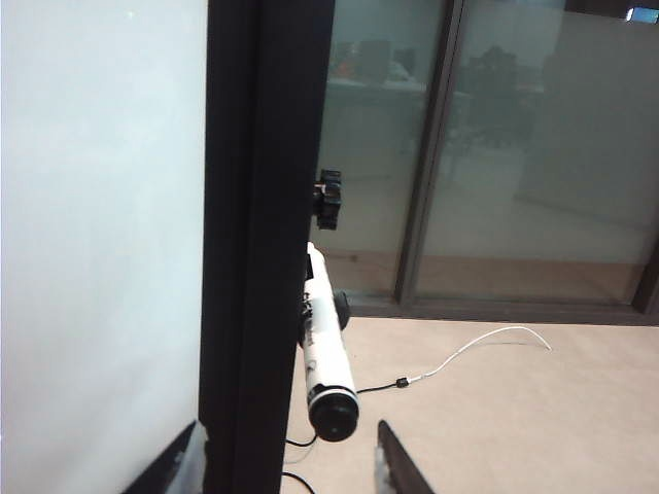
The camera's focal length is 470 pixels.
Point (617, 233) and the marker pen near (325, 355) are 2.00 m apart.
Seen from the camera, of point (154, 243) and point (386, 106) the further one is point (386, 106).
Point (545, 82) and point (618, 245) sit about 0.75 m from each other.
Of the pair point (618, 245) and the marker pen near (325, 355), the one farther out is point (618, 245).
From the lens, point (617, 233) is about 1.83 m away.
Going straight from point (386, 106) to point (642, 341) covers 1.46 m.
